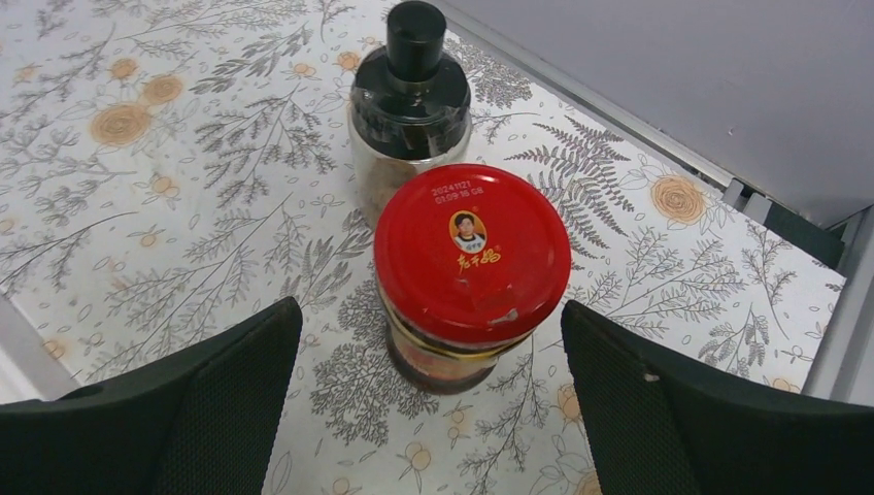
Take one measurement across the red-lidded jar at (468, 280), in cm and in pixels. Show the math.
True size ≈ 6.2 cm
Edges: (390, 202), (525, 337)
Size in the image = √((525 − 390)² + (337 − 202)²) = 191 px
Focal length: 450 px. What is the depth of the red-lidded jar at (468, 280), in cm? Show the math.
Distance from the camera = focal length × true size ÷ size in the image = 450 × 6.2 ÷ 191 = 14.6 cm
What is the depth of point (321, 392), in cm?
25.0
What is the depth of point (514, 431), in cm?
24.9
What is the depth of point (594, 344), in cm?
12.0
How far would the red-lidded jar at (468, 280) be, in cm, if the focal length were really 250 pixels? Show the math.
Distance from the camera = focal length × true size ÷ size in the image = 250 × 6.2 ÷ 191 = 8.1 cm
